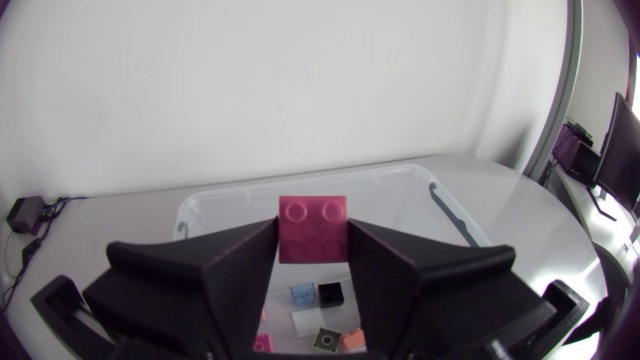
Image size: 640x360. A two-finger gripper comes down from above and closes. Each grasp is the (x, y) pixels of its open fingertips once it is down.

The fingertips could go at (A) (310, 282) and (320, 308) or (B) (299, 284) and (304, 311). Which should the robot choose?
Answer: B

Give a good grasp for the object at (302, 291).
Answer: [[295, 279], [308, 317]]

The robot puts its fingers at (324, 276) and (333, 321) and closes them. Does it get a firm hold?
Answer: Yes

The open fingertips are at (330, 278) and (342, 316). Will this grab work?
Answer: Yes

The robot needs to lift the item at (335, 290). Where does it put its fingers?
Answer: [[326, 276], [331, 321]]

